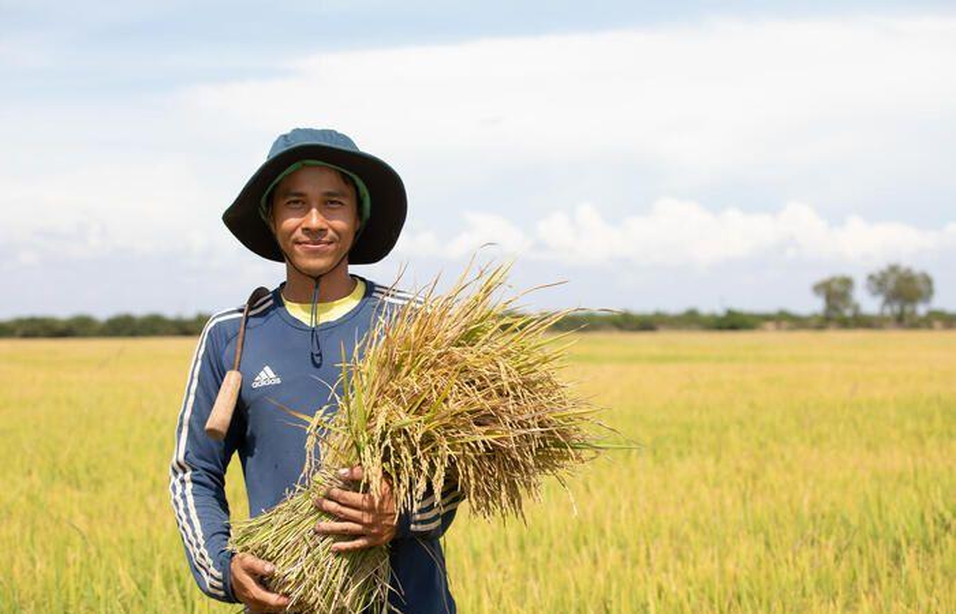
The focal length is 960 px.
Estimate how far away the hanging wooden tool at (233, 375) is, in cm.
233.4
